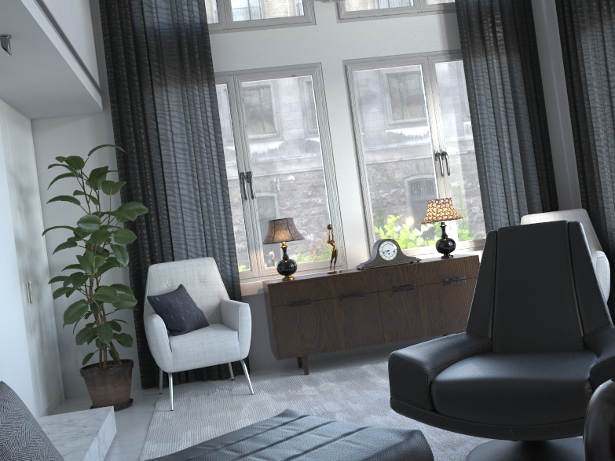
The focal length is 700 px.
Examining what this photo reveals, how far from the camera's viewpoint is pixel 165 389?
4.53 m

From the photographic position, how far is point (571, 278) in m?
2.67

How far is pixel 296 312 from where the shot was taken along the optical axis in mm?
4383

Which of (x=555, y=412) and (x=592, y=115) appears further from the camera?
(x=592, y=115)

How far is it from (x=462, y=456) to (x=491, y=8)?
3531 mm

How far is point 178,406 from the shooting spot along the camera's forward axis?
13.1 ft

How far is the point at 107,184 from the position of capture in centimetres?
403

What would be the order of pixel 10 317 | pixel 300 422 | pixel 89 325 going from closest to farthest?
pixel 300 422, pixel 10 317, pixel 89 325

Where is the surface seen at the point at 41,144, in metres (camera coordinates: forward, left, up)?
(4.65, 1.79, 0.58)

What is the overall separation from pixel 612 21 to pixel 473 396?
310 cm

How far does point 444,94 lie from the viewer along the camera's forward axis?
510 cm

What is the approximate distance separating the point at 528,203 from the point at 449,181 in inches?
22.7

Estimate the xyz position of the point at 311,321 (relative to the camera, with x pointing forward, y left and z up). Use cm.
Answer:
(440, -2, -57)

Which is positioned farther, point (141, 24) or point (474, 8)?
point (474, 8)

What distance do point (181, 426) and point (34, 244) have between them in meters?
1.62

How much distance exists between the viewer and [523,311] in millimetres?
2735

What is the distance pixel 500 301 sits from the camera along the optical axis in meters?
2.78

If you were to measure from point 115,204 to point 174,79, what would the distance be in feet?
3.07

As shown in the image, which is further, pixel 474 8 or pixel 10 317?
pixel 474 8

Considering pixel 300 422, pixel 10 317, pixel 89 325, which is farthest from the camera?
pixel 89 325

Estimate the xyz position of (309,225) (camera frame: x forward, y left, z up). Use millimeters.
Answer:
(4930, -11, 34)

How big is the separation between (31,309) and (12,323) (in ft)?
2.73

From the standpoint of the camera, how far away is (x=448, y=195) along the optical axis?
16.6 ft
